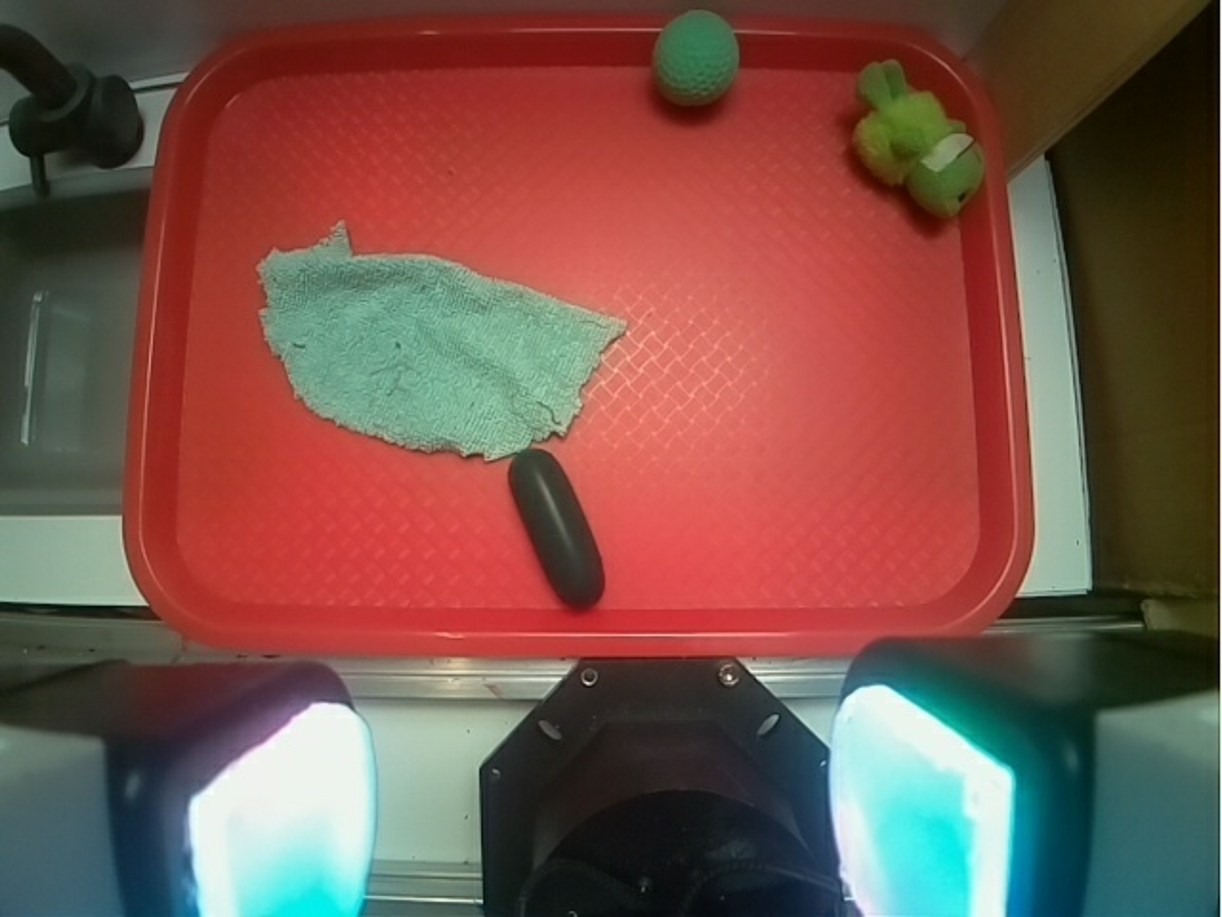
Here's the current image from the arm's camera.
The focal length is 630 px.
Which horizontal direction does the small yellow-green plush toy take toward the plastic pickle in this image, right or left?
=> Left
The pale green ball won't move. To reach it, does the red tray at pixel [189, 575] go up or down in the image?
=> Up
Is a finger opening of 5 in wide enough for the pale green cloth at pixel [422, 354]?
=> Yep
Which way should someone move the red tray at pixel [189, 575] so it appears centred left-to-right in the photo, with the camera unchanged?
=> Right
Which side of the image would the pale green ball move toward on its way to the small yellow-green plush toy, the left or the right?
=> Right
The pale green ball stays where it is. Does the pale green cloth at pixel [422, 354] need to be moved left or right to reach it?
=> Right
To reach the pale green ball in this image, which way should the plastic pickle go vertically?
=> Up
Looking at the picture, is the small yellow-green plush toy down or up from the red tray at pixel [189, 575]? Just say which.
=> Up
